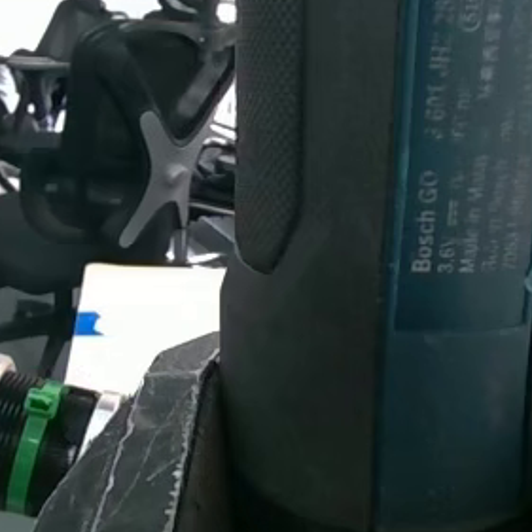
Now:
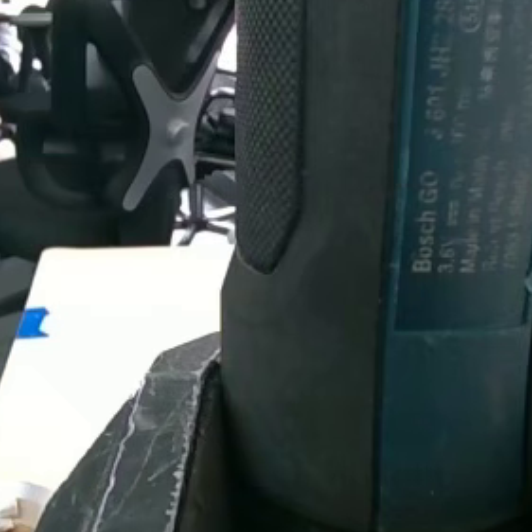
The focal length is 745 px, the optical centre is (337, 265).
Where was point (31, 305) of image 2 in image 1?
[83, 309]
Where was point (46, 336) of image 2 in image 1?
[100, 335]
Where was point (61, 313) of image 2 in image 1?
[115, 316]
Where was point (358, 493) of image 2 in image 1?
on the gripper
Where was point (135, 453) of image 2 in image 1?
on the gripper
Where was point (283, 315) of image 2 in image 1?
on the gripper
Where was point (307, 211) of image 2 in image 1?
on the gripper
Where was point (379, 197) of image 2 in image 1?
on the gripper
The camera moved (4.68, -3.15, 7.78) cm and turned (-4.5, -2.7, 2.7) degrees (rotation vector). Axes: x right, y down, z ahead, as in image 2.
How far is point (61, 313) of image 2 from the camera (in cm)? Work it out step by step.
Same point in image 1: (115, 316)
Lens distortion: small
Corrected for the turn = (115, 316) rotated by (4.5, 2.7, -2.7) degrees = (155, 267)
Shift in x = 155 − 61 = 94 px
Pixels from centre = 155 − 337 = -182 px
Depth = (focal length × move right − pixels from centre × move ahead) / shift = (745 × 4.68 − (-182) × 7.78) / 94 = (3486.6 − (-1415.96)) / 94 = 4902.56 / 94 = 52.2 cm
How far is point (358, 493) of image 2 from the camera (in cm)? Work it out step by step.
Same point in image 1: it moves with the camera, so can't triangulate
Estimated depth ≈ 6.8 cm
